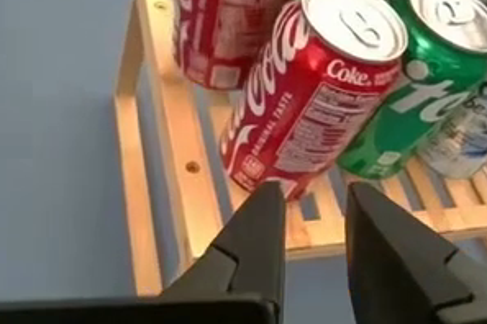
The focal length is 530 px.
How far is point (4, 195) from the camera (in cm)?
42.5
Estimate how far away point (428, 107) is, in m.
0.288
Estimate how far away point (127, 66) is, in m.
0.493
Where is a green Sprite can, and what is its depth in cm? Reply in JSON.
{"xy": [453, 25], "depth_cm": 27.3}
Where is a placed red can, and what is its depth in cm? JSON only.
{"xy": [325, 71], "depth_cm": 23.3}
